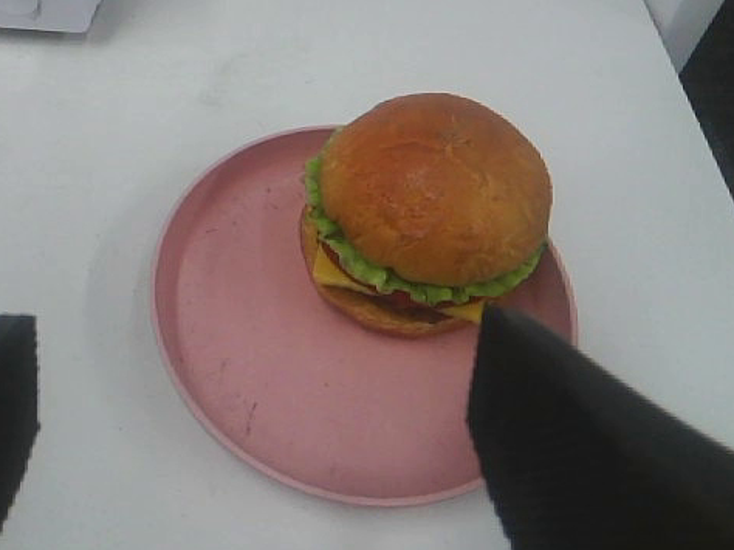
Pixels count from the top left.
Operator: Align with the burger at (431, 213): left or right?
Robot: right
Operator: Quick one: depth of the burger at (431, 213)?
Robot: 13.0 inches
